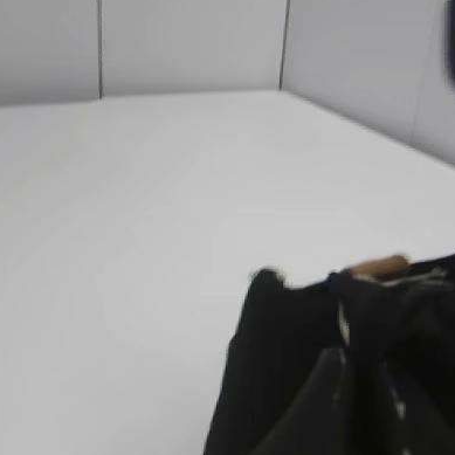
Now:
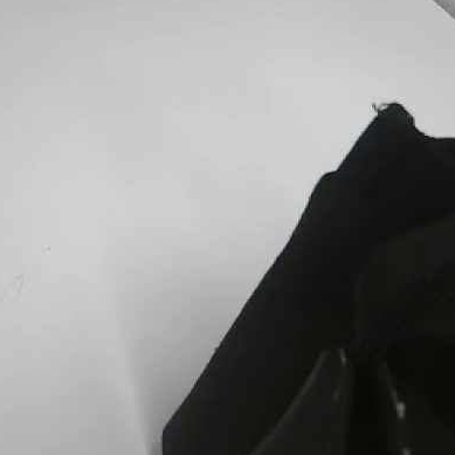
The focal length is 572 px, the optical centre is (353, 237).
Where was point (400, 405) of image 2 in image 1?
on the gripper
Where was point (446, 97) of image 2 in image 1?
[382, 204]
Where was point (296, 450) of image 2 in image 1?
on the gripper
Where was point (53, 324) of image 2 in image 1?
out of view
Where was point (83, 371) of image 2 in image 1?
out of view
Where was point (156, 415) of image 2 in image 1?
out of view
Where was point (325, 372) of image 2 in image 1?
on the gripper
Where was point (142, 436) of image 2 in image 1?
out of view
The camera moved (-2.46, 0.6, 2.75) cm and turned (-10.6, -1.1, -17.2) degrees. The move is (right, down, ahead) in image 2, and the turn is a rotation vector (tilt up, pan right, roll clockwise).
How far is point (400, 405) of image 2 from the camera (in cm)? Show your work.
In image 1: it moves with the camera, so can't triangulate
Estimated depth ≈ 9.1 cm
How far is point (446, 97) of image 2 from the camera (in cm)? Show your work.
In image 1: (382, 204)
Lens distortion: small
Without the rotation = (382, 204) rotated by (10.6, 1.1, 17.2) degrees = (419, 109)
Parallax in x = 419 − 446 = -27 px
Pixels from centre = 419 − 353 = 66 px
Depth = (focal length × move right − pixels from centre × move ahead) ÷ parallax = (572 × (-2.46) − 66 × 2.75) ÷ (-27) = (-1407.12 − 181.5) ÷ (-27) = -1588.62 ÷ (-27) = 58.8 cm
